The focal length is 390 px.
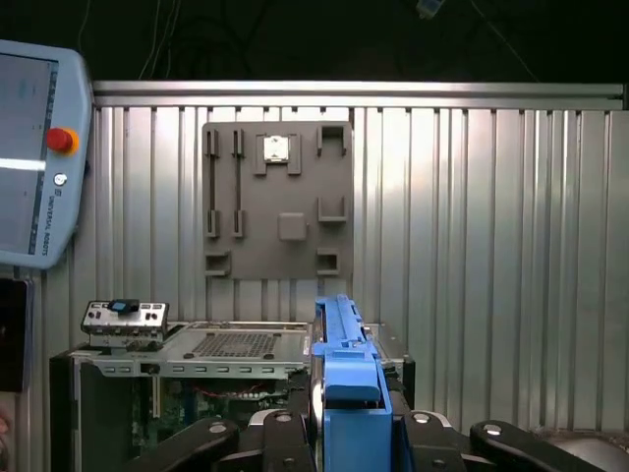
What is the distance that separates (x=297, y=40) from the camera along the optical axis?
1.36m

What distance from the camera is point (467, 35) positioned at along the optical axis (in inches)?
52.97

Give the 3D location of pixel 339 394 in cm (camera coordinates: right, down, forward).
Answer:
(0.8, 4.8, 12.1)

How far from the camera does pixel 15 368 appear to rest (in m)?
0.55

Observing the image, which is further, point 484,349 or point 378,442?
point 484,349

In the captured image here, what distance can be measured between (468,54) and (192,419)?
4.609 feet

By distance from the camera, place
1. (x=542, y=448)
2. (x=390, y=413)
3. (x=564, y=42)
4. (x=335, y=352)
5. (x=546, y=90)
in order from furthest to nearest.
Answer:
(x=564, y=42) > (x=546, y=90) > (x=335, y=352) > (x=390, y=413) > (x=542, y=448)

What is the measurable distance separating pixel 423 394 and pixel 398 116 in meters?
0.40

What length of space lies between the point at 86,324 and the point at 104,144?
0.27 meters

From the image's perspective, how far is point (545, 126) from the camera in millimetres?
542

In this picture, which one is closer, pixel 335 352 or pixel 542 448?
pixel 542 448

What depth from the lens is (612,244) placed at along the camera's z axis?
21.44 inches

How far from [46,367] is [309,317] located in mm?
388

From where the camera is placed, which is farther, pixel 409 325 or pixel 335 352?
pixel 409 325

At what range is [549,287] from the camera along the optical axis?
1.790 feet

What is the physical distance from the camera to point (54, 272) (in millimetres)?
552

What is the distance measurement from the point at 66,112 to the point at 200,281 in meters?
0.28

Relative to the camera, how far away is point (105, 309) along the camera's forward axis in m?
0.43

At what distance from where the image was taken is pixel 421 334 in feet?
1.80

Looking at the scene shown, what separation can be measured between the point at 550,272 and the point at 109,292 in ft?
2.06

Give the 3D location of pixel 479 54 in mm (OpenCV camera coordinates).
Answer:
(577, -652, 1349)

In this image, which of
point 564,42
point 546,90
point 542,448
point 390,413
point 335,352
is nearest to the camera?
point 542,448

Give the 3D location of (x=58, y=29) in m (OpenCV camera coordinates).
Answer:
(-0.939, -0.776, 1.410)
